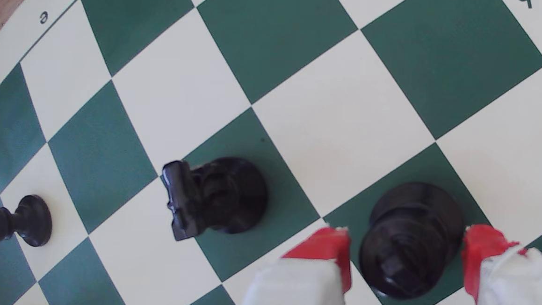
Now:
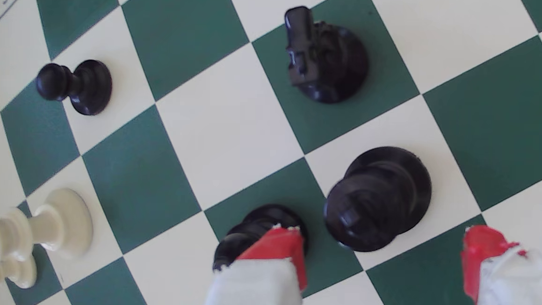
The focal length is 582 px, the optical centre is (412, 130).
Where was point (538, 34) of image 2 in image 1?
[436, 142]
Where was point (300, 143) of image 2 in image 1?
[217, 272]
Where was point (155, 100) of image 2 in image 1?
[88, 233]
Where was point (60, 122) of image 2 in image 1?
[16, 252]
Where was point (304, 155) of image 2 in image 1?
[221, 283]
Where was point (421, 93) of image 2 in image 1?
[321, 217]
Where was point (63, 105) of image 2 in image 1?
[15, 237]
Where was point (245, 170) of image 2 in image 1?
[172, 297]
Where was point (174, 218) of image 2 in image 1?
out of view
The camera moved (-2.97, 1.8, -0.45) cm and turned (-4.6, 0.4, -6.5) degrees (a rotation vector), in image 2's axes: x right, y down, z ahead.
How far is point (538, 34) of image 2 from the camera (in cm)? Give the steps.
In image 1: (436, 142)
Lens distortion: small
With the camera's turn undone = (436, 142) rotated by (4.6, -0.4, 6.5) degrees = (433, 98)
Disparity in x = 433 - 538 = -105 px
Pixels from centre = 433 - 412 = 21 px
Depth = (focal length · move right - pixels from centre · move ahead) / disparity = (582 · (-2.97) - 21 · (-0.45)) / (-105) = (-1728.54 - (-9.45)) / (-105) = -1719.09 / (-105) = 16.4 cm
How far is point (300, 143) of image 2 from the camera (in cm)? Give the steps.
In image 1: (217, 272)
Lens distortion: too large to triangulate
Depth by eye ≈ 16.0 cm
